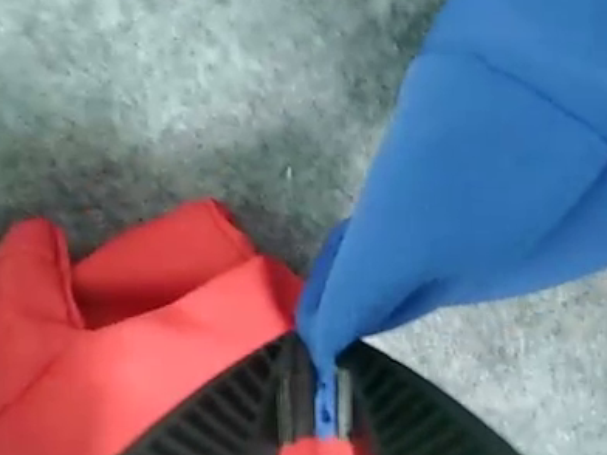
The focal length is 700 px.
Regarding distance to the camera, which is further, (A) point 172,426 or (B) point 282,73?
(B) point 282,73

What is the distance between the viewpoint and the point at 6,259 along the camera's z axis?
6.16 inches

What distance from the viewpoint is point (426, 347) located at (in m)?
0.19

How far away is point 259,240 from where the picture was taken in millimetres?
183

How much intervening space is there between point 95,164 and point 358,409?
0.324 ft

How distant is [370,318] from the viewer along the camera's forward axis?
13.2cm

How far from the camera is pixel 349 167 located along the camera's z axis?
173 millimetres

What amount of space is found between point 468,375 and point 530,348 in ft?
0.06

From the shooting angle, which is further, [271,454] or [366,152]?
[366,152]

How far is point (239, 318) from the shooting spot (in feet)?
0.47

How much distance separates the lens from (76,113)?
0.17 m

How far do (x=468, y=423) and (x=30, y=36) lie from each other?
127 millimetres

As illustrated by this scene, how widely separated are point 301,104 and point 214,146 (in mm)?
24

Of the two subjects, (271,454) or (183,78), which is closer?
(271,454)

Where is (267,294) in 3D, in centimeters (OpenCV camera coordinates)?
(-0.7, 1.4, 14.3)

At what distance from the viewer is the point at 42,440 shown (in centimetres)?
15.0

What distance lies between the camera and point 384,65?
161mm

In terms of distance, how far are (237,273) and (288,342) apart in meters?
0.02

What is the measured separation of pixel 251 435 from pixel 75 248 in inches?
4.01

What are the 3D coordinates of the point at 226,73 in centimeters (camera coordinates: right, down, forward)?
(-1.8, -3.6, 16.4)

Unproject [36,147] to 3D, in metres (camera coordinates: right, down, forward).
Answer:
(-0.064, -0.019, 0.175)
